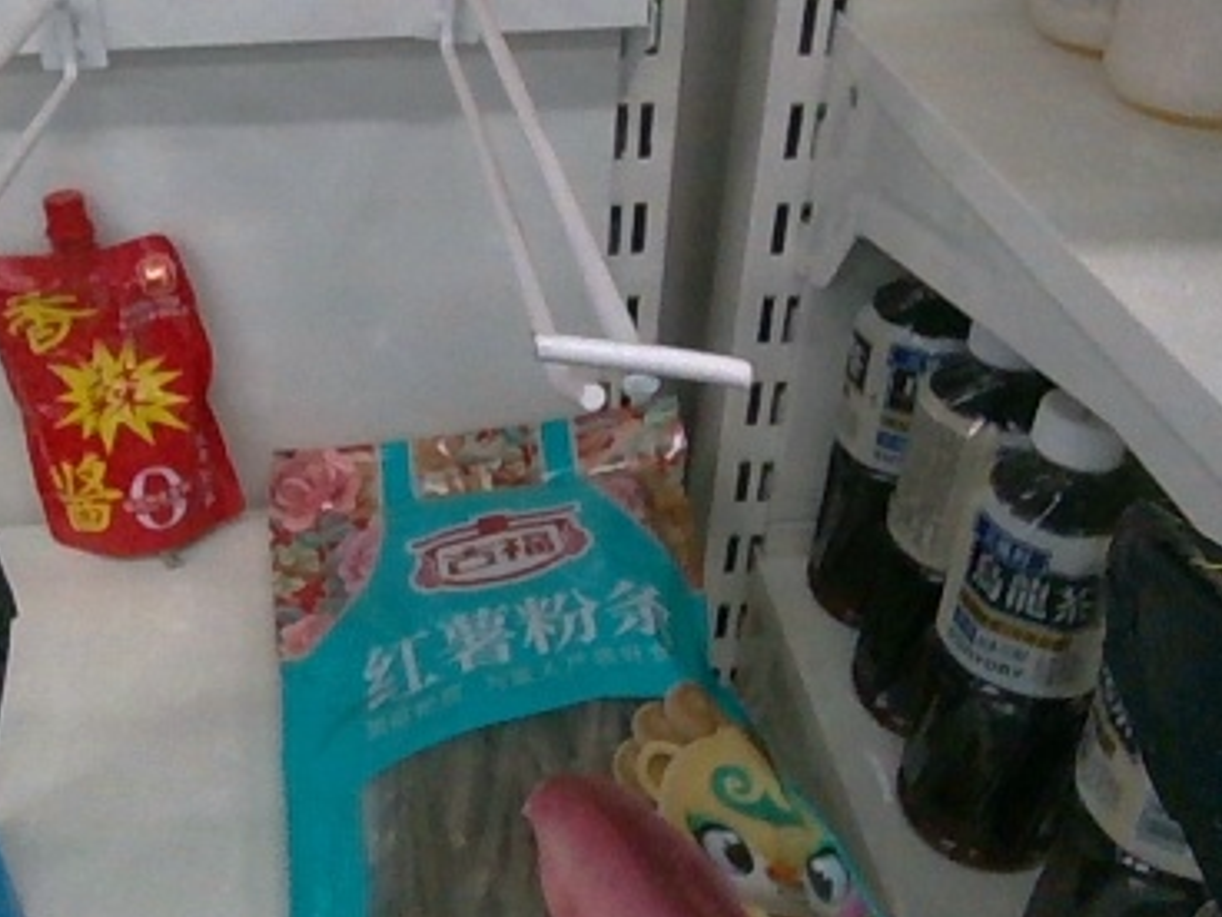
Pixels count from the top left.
Which one is closer to the lens, the teal packet @ column 556, row 858 or the red pouch @ column 101, row 337, in this image? the teal packet
Looking at the picture, what's the actual width of the red pouch @ column 101, row 337? 9.0 cm
